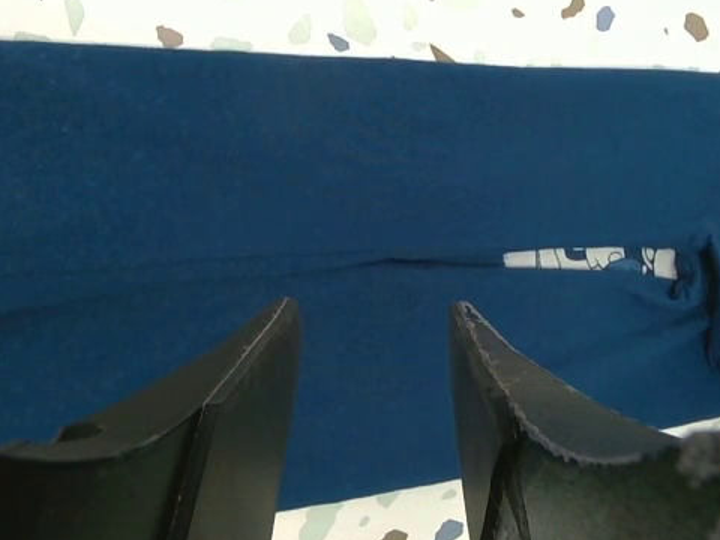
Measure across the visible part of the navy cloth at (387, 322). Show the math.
Actual size ≈ 20.6 cm
Edge pixels: (381, 489), (398, 61)
Size in the image = √((398 - 381)² + (489 - 61)²) = 428 px
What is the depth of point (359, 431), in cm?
27.5
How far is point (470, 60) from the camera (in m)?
0.296
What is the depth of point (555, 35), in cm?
31.5
